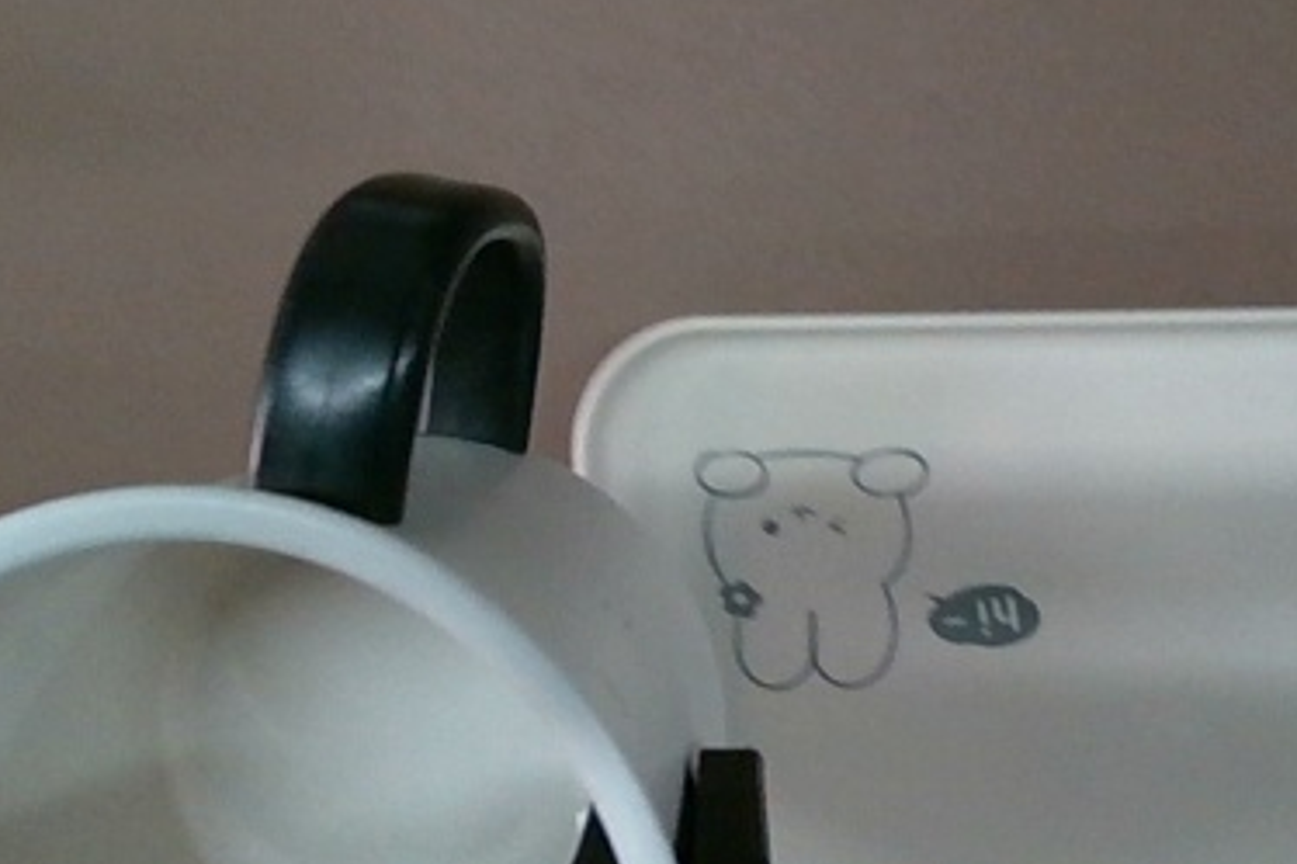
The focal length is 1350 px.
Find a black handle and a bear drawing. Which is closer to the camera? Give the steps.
Black handle: pixel (400, 341), depth ≈ 13.4 cm
Bear drawing: pixel (813, 567), depth ≈ 35.0 cm
Compare the depths: 13.4 < 35.0
Answer: black handle
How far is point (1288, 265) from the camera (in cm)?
33.9
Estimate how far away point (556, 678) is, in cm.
12.3
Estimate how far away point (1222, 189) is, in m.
0.339
